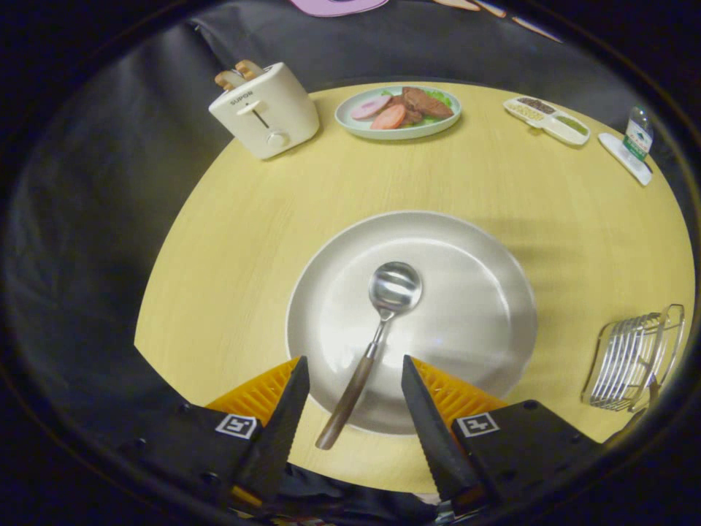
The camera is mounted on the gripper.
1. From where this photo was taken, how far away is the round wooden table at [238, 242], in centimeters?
29.8 cm
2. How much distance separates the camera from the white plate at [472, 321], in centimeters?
16.9 cm
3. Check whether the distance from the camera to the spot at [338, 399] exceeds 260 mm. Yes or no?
no
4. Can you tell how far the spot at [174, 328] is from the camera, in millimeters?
287 mm
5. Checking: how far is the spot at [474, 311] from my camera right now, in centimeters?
17.2 cm
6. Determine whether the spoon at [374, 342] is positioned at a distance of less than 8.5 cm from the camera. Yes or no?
no
